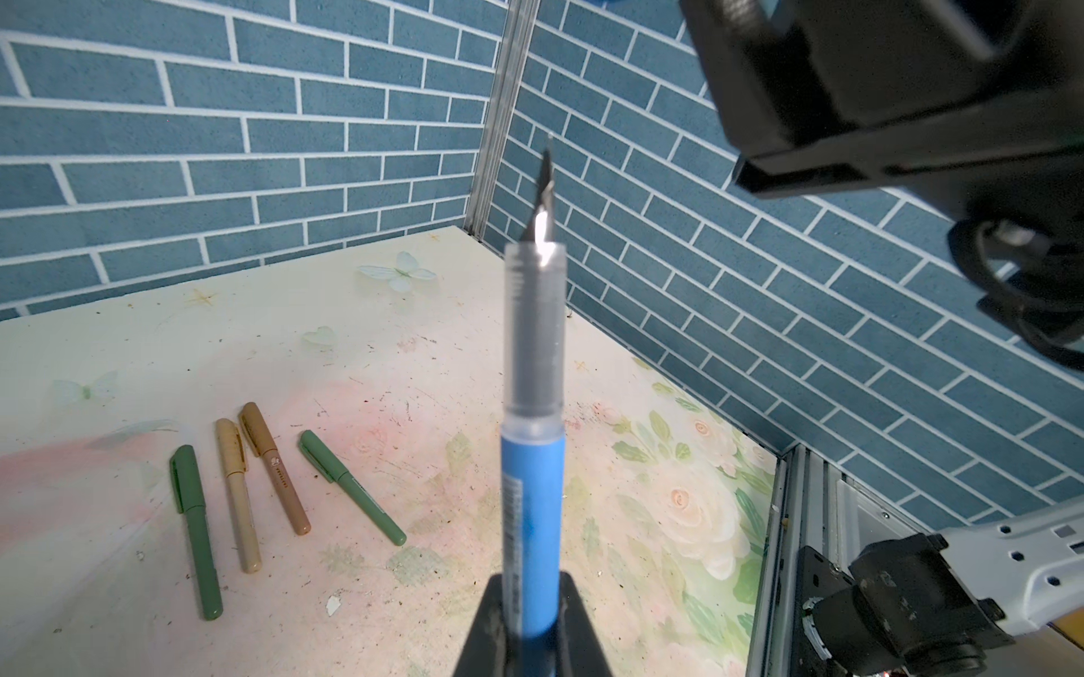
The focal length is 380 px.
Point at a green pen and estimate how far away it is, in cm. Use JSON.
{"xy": [314, 449], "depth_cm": 35.5}
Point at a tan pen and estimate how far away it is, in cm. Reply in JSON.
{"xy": [254, 424], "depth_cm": 35.3}
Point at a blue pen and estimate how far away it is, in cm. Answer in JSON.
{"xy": [528, 570], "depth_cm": 7.1}
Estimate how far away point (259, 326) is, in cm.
44.5
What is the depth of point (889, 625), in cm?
31.0
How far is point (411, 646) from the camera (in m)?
0.29
